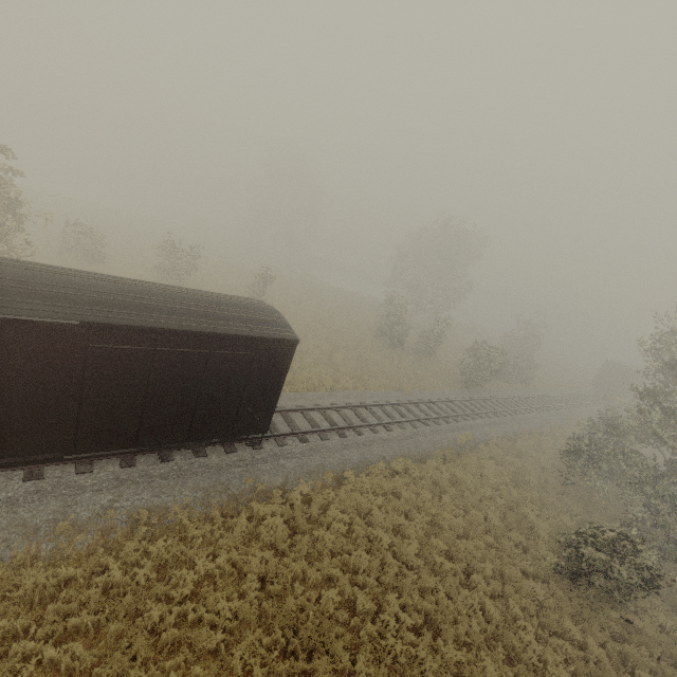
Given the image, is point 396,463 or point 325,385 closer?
point 396,463

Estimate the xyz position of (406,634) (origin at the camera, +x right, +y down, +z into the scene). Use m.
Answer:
(1.75, 7.60, 8.70)

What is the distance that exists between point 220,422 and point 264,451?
2.82 metres

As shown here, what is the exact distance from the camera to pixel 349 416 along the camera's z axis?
56.0ft

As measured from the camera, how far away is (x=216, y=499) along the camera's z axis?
10.3 metres

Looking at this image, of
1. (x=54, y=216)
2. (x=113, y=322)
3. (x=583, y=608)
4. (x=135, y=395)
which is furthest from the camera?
(x=54, y=216)

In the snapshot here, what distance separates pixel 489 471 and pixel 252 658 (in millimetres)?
13633

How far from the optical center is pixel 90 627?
267 inches

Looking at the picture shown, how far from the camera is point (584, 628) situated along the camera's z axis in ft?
36.0

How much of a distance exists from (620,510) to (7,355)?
2647 cm

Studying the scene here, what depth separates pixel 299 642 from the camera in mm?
7891

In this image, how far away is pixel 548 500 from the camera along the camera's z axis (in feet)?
57.1

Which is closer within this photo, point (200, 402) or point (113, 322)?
point (113, 322)

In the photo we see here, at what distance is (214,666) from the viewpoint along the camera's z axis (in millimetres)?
7098

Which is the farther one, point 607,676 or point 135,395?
point 607,676

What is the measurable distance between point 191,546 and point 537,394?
1371 inches

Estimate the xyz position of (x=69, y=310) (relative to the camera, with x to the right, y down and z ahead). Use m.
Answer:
(-5.73, -0.60, 7.21)

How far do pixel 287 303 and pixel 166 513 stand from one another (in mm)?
25459

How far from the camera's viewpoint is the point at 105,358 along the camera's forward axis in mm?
7762

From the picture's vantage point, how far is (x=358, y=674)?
7.64 metres

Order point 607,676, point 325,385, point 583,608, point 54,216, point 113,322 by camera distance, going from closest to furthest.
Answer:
1. point 113,322
2. point 607,676
3. point 583,608
4. point 325,385
5. point 54,216

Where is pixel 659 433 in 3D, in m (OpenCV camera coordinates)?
(14.52, 4.28, 15.30)
